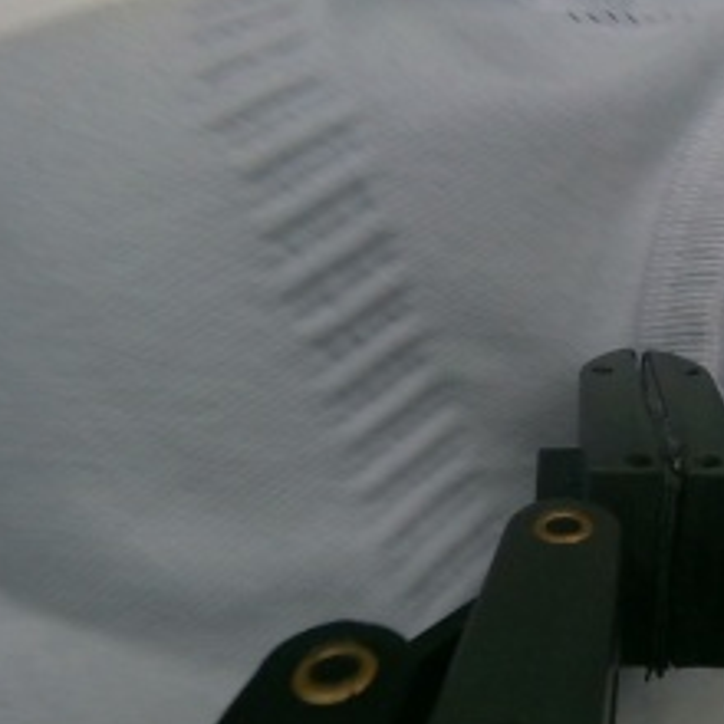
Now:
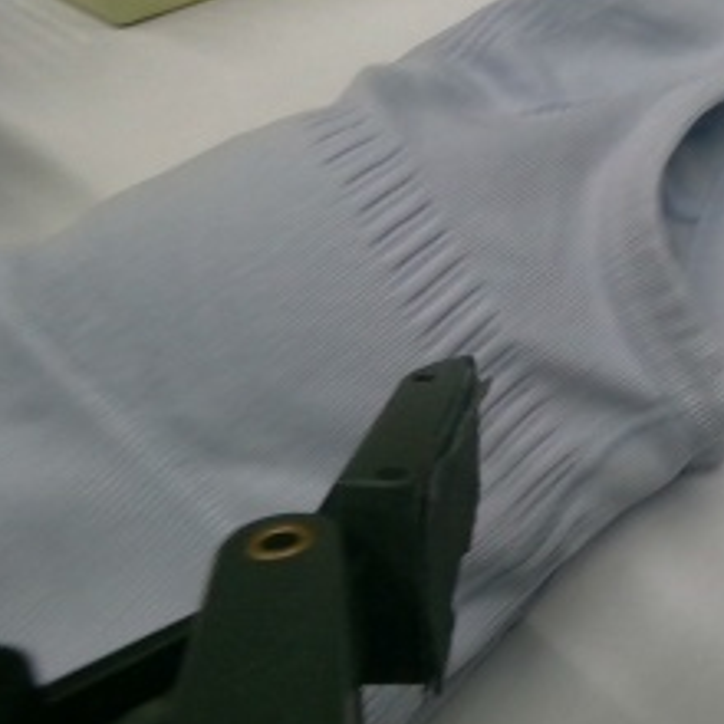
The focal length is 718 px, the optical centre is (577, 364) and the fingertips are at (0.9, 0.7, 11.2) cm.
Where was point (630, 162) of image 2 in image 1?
out of view
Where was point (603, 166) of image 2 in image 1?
[688, 114]
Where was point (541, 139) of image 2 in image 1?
[588, 63]
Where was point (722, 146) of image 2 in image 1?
out of view
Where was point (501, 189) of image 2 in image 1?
[514, 136]
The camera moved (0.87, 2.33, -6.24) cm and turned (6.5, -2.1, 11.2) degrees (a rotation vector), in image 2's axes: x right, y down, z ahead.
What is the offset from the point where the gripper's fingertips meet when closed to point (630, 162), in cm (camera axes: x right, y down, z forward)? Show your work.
Match in image 1: out of view, so can't triangulate
Depth by eye ≈ 18.1 cm
Right of the camera = (x − centre x) × depth ÷ focal length = (630 − 577) × 18.1 ÷ 718 = 1.3 cm
Down from the camera = (y − centre y) × depth ÷ focal length = (162 − 364) × 18.1 ÷ 718 = -5.1 cm
From the fingertips = (right, down, depth) − fingertips = (1.3, -5.1, 18.1) − (0.9, 0.7, 11.2) = (0.4, -5.8, 6.9) cm
Is that point where the fingertips would close? no
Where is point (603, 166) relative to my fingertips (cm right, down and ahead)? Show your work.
Match in image 1: (688, 114)
Lens distortion: small
With the camera's turn undone = (688, 114) rotated by (-6.5, 2.1, -11.2) degrees = (669, 182)
Shift in x = 669 − 603 = 66 px
Pixels from centre = 669 − 577 = 92 px
Depth = (focal length × move right − pixels from centre × move ahead) ÷ shift = (718 × 0.87 − 92 × (-6.24)) ÷ 66 = (624.66 − (-574.08)) ÷ 66 = 1198.74 ÷ 66 = 18.2 cm
Right of the camera = (x − centre x) × depth ÷ focal length = (603 − 577) × 18.2 ÷ 718 = 0.7 cm
Down from the camera = (y − centre y) × depth ÷ focal length = (166 − 364) × 18.2 ÷ 718 = -5.0 cm
From the fingertips = (right, down, depth) − fingertips = (0.7, -5.0, 18.2) − (0.9, 0.7, 11.2) = (-0.2, -5.7, 7.0) cm
Is that point where the fingertips would close? no
